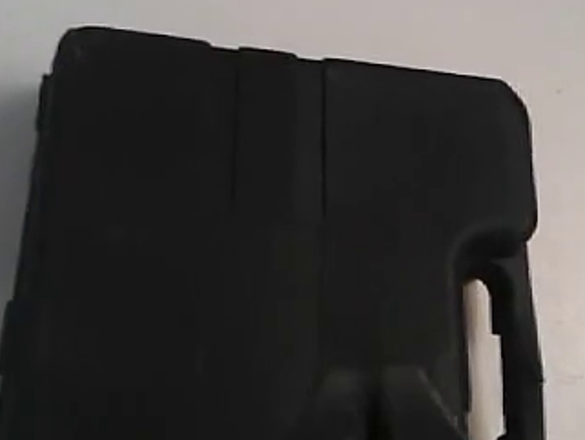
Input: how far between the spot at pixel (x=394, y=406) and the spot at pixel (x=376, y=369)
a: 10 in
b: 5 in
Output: a
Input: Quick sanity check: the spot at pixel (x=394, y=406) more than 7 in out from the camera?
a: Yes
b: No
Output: b
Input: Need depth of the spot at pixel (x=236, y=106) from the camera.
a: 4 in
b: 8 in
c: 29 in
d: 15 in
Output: d
